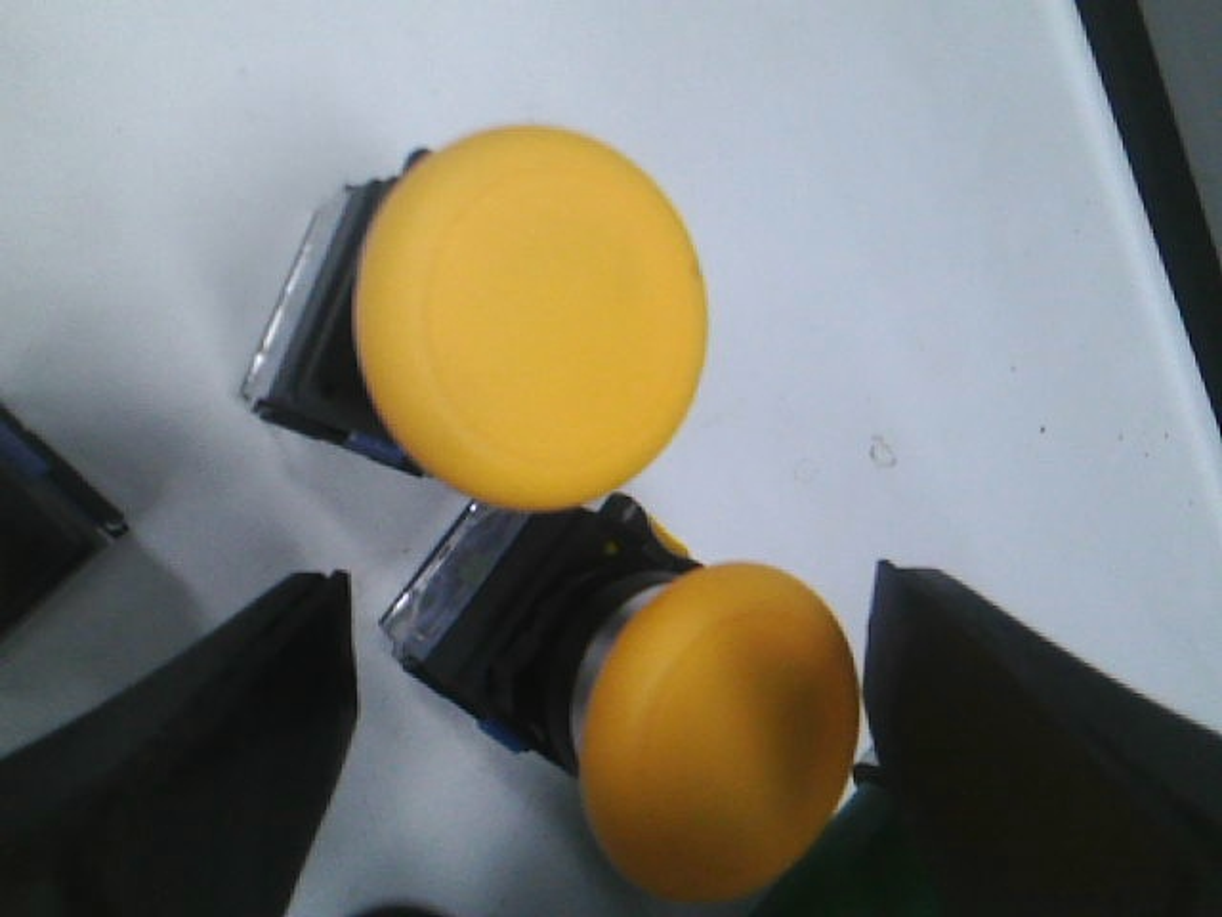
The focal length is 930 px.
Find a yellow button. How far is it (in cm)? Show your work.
Pixel: (531, 287)
Edges: (530, 128), (530, 509)
Size in the image = 509 − 128 = 381 px
Physical size ≈ 3.8 cm
Distance = focal length × physical size / size in the image = 930 × 3.8 / 381 = 9.3 cm
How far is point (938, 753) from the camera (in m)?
0.100
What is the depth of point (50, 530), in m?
0.120
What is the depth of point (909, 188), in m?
0.219
